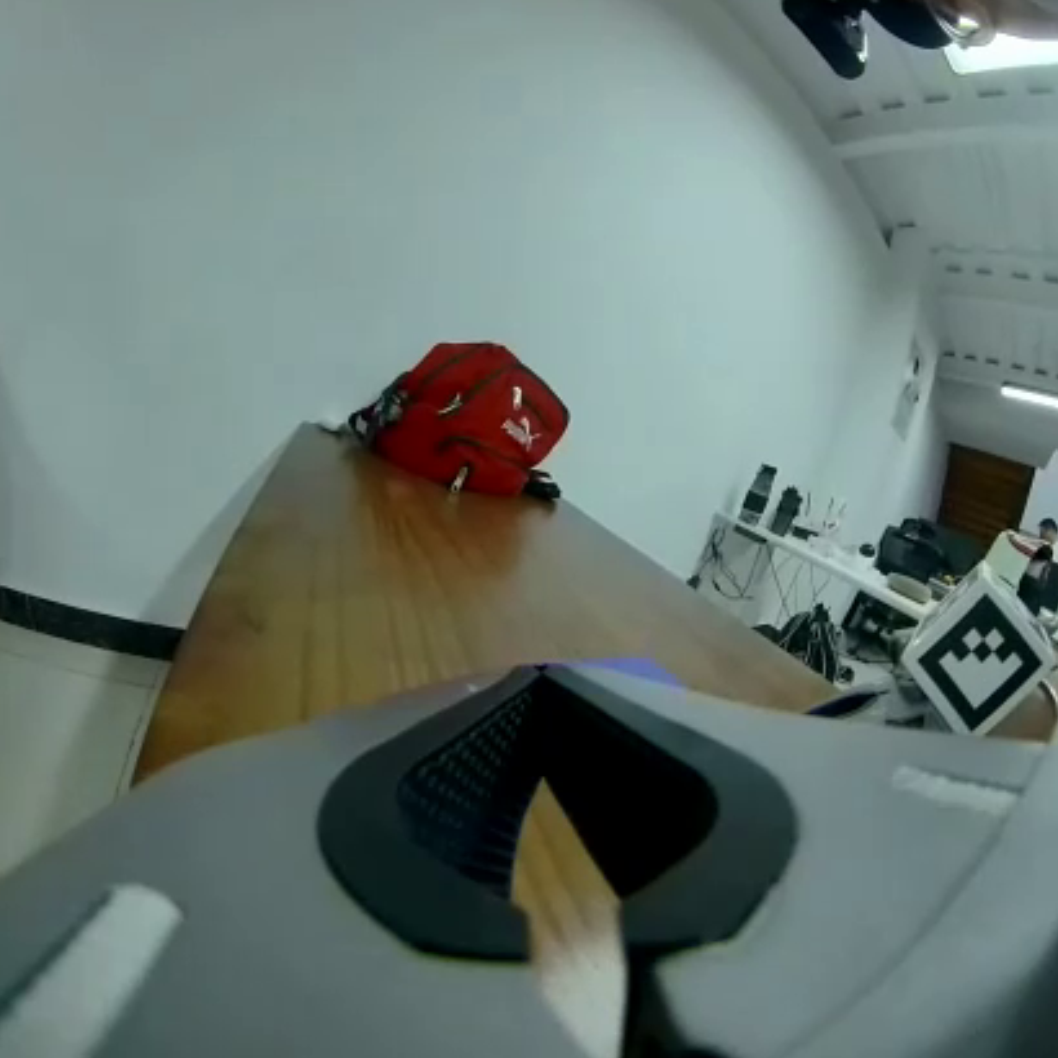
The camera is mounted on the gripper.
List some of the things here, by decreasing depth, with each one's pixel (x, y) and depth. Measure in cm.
- black speaker: [754, 504], 142.6 cm
- white desk: [850, 566], 113.6 cm
- red backpack: [470, 416], 71.5 cm

